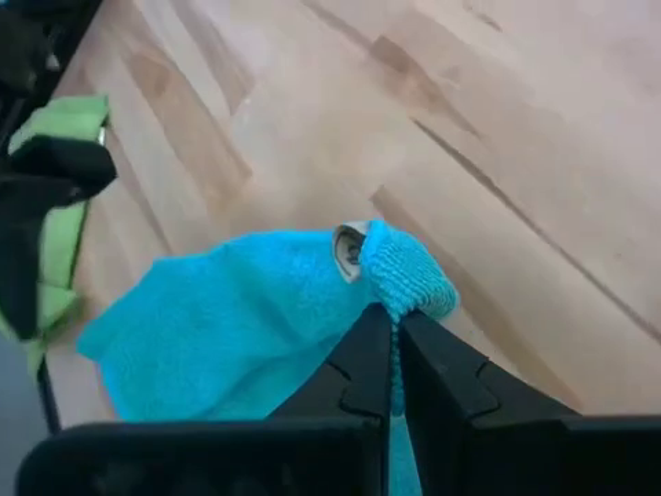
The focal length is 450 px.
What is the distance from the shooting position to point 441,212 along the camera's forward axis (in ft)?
0.664

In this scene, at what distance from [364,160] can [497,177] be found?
7.3 cm

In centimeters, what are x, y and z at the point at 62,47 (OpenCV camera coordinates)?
(-28.3, -21.3, 48.8)

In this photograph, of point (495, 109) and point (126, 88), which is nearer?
point (495, 109)

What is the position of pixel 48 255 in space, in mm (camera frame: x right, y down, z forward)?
(-249, 7, 412)

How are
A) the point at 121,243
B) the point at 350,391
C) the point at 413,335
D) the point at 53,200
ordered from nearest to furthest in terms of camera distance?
the point at 350,391
the point at 413,335
the point at 53,200
the point at 121,243

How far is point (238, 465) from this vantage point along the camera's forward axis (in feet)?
0.116

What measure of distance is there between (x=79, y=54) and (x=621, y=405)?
0.561 meters

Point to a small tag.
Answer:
(350, 247)

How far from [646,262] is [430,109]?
0.379ft

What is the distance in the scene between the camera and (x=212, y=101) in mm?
325

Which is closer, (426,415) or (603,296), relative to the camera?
(426,415)

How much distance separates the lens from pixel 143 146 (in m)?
0.373

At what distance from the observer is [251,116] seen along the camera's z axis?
296 mm

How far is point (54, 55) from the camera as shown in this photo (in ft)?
1.610

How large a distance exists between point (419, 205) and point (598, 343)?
9.5 centimetres

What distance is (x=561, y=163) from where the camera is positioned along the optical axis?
0.569 feet

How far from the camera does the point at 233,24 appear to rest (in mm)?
325
